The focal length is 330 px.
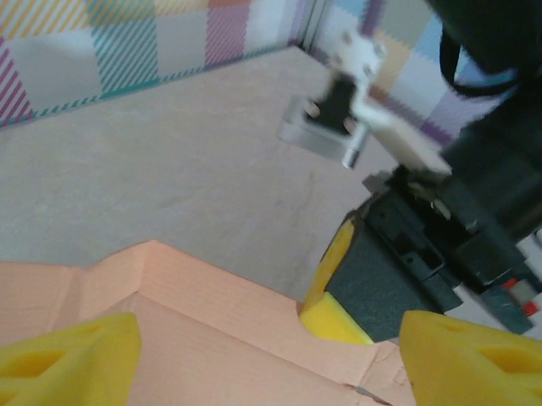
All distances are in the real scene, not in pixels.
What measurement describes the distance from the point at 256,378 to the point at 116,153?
0.967 feet

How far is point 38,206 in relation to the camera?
12.44 inches

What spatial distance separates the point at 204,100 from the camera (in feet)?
1.560

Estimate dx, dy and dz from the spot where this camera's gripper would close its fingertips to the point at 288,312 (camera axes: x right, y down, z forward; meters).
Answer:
(0.012, 0.026, 0.094)

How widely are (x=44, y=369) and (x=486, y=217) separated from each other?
0.142 meters

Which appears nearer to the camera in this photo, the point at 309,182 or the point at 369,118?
the point at 369,118

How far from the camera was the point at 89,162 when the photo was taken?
362 millimetres

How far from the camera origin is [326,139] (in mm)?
153

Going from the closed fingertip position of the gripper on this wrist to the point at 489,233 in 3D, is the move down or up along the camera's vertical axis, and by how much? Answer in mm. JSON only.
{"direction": "up", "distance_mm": 24}

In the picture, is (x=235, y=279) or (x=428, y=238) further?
(x=235, y=279)

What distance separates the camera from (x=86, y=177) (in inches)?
13.76

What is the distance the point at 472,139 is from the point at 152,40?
0.437m

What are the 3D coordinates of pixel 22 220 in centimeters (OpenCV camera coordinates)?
(-22.5, 1.5, 30.4)

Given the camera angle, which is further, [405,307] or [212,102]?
[212,102]

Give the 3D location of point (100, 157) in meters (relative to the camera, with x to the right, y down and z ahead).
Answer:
(-0.186, -0.052, 0.370)

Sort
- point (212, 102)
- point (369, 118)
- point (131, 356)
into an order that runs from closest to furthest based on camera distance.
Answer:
point (131, 356) → point (369, 118) → point (212, 102)

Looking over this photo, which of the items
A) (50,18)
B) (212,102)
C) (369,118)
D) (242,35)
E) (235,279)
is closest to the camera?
(369,118)

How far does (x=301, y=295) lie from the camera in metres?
0.317

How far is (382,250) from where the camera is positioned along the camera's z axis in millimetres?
152

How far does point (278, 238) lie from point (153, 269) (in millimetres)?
178

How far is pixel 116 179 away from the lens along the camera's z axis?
35.5cm

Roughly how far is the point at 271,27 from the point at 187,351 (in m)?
0.587

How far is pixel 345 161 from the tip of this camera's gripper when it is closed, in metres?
0.091

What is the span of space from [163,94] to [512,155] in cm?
43.0

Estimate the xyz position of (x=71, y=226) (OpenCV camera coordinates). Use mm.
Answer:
(-183, 21, 311)

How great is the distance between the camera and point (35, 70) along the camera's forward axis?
37.5 centimetres

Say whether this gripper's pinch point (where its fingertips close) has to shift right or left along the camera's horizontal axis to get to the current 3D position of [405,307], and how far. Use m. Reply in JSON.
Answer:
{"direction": "right", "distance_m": 0.064}
